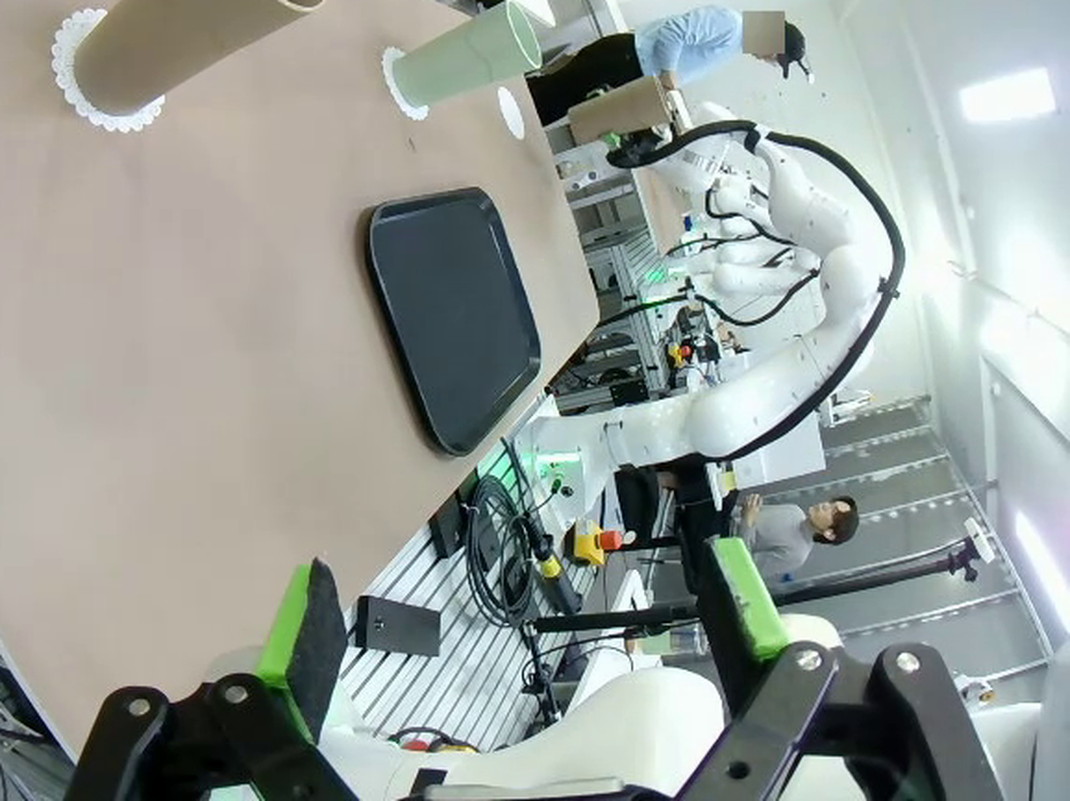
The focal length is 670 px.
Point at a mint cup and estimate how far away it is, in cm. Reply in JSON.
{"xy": [491, 47], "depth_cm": 66.8}
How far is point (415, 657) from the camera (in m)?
0.763
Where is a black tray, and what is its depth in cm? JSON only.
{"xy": [437, 250], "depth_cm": 73.3}
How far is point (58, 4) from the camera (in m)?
0.329
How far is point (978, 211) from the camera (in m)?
2.952
